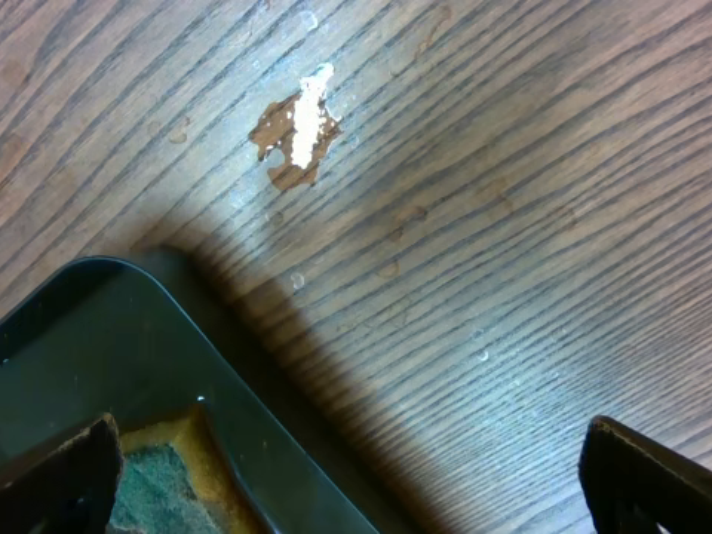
- Is moving up or moving down in the wrist cam view what aims the gripper at the small wet stain at (295, 131)?
- Up in the wrist-cam view.
- Forward distance along the gripper's axis, fingertips to the small wet stain at (295, 131), in centimetres? A rough figure will do.
- Roughly 11 cm.
- For alignment with the small wet stain at (295, 131), is a rightward move of the end effector required? Reply YES or NO.
- NO.
